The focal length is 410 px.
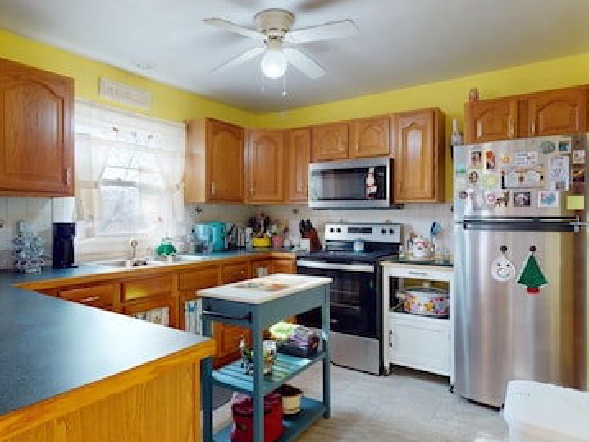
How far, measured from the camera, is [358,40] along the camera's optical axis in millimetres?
2702

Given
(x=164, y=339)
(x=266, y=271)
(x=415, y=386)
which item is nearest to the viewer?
(x=164, y=339)

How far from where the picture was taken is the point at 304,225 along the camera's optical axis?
4.23m

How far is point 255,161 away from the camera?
4093 millimetres

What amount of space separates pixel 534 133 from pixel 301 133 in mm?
1929

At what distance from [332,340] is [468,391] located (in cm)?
105

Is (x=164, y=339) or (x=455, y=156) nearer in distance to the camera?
(x=164, y=339)

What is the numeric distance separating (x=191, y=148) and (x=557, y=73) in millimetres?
3006

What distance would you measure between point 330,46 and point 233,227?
212 centimetres

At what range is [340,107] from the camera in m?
4.13

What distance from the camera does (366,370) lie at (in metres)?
3.24

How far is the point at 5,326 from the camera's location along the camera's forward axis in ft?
4.05

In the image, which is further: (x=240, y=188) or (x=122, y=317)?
(x=240, y=188)

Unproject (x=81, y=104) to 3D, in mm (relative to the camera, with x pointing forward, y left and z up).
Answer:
(2865, 1579, 859)

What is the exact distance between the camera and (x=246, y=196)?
4.12 m

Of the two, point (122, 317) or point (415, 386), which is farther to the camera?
point (415, 386)

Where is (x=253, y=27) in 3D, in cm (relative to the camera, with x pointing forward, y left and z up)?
(243, 26, 118)

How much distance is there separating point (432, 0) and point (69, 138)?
233 centimetres

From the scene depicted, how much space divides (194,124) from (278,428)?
2655mm

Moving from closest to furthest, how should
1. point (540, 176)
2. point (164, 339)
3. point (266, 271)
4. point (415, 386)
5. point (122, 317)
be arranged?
point (164, 339)
point (122, 317)
point (540, 176)
point (415, 386)
point (266, 271)

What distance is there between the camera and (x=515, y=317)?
260 centimetres

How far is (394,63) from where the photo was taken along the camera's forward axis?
10.3 ft

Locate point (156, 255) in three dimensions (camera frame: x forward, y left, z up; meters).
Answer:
(3.40, 1.19, -0.29)
